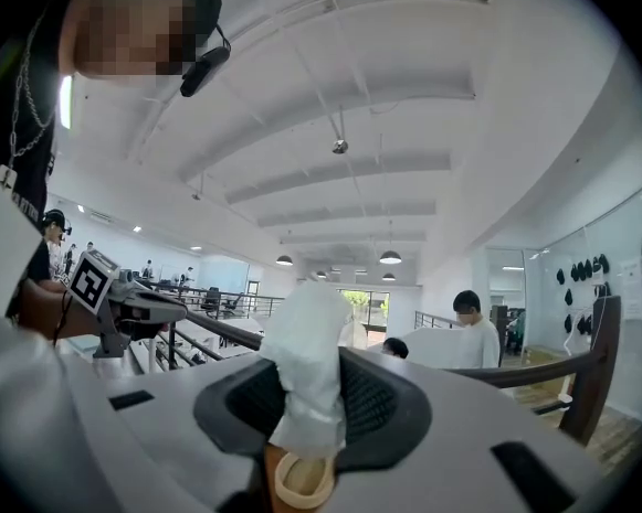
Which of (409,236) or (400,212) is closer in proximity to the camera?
(400,212)

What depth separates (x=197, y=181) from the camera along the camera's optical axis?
11.125 ft

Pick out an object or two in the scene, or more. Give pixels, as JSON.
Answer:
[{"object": "pale oval ring", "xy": [304, 483]}, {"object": "tissue", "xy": [305, 362]}]

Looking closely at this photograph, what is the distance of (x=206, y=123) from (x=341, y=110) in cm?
210.6

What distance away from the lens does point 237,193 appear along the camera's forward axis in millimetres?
4112

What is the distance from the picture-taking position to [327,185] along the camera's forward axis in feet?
11.899

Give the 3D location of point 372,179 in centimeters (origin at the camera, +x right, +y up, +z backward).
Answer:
(108.0, 161.2, -322.8)

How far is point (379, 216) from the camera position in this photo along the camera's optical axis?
4.255 metres

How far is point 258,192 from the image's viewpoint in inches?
153.69

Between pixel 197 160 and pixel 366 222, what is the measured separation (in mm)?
4544

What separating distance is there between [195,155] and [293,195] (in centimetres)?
242.4

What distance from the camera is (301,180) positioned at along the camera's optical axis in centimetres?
346.0

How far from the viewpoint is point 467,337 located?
1405mm

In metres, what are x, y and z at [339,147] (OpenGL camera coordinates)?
(0.209, 1.210, -1.658)

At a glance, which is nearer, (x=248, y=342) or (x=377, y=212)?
(x=248, y=342)

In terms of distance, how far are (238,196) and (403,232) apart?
508.4 centimetres

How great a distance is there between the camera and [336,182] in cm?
344.4

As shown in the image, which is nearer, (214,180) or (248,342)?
(248,342)
